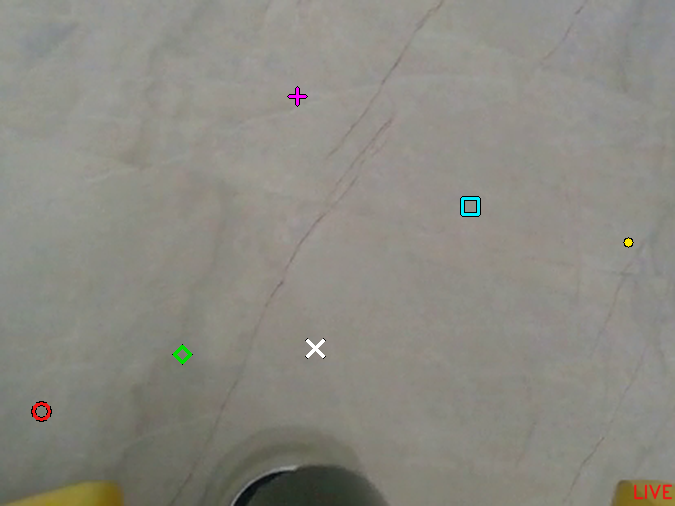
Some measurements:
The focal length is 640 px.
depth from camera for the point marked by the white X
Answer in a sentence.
The point marked by the white X is at a depth of 14.8 centimetres.
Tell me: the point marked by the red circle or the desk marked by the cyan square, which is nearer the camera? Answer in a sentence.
Of the point marked by the red circle and the desk marked by the cyan square, nearest the camera position is the point marked by the red circle.
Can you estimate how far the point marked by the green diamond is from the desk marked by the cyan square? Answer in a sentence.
A straight line from the desk marked by the cyan square to the point marked by the green diamond would be 8.0 centimetres long.
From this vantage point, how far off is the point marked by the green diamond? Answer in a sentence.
In this image, the depth of the point marked by the green diamond is roughly 14.1 centimetres.
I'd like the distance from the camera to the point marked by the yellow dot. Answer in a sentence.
The scene depth at the point marked by the yellow dot is 17.4 centimetres.
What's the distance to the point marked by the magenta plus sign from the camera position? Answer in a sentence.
The camera is separated from the point marked by the magenta plus sign by 16.1 centimetres.
